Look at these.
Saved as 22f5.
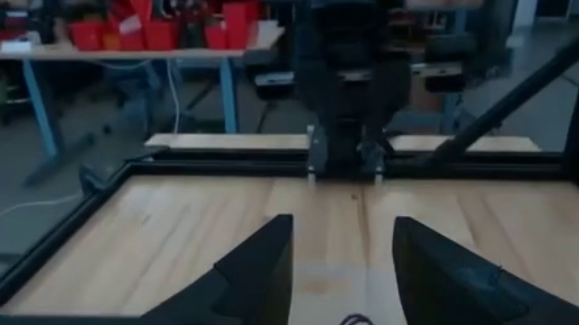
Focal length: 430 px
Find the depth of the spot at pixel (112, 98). Looks like 3.98m.
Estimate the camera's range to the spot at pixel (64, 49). 2.28m.
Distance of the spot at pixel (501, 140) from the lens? 0.78m or so.
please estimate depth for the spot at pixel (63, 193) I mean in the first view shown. That's 2.43m.
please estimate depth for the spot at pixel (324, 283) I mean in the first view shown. 0.46m or so.
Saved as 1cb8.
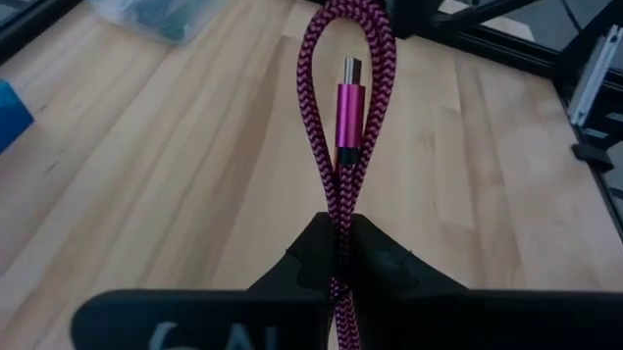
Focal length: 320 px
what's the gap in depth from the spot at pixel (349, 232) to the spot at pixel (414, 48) Close to 0.42m.
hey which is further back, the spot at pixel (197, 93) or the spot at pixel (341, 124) Probably the spot at pixel (197, 93).
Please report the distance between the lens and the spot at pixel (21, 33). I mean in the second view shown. Around 0.34m.
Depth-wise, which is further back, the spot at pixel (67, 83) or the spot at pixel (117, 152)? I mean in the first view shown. Looks like the spot at pixel (67, 83).
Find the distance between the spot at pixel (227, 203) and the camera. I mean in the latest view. 0.29m.
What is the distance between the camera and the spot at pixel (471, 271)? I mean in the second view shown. The camera is 0.31m from the spot at pixel (471, 271).
